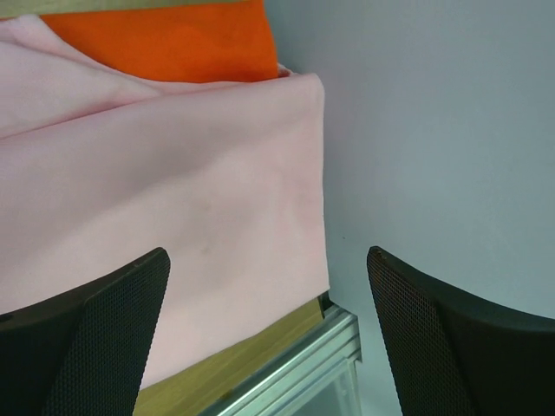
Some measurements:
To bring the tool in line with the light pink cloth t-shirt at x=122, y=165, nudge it left.
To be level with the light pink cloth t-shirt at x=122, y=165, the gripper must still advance 6.3 cm.
